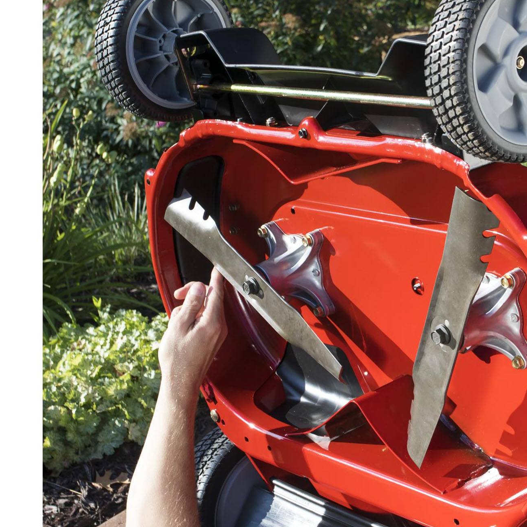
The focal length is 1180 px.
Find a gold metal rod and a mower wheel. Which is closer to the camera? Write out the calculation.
Gold metal rod: at (318, 95), depth ≈ 138.5 cm
Mower wheel: at (509, 61), depth ≈ 123.9 cm
Comparison: 123.9 < 138.5
Closer to the camera: mower wheel
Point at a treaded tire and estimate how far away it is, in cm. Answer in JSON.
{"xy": [458, 70], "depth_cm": 120.4}
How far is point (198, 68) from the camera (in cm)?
158.6
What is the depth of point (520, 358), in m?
1.35
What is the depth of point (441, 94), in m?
1.22
